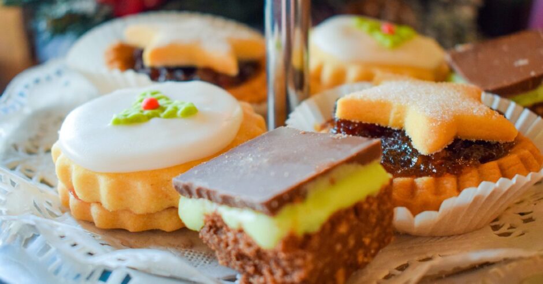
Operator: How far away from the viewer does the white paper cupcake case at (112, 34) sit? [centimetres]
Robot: 39.0
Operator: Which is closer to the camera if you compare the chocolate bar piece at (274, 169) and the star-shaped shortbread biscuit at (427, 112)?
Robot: chocolate bar piece
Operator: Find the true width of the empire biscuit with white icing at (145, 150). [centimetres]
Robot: 6.2
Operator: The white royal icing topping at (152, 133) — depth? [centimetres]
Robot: 25.3
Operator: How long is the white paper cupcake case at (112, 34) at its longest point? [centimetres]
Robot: 8.8
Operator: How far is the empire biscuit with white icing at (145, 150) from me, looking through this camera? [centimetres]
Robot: 24.6
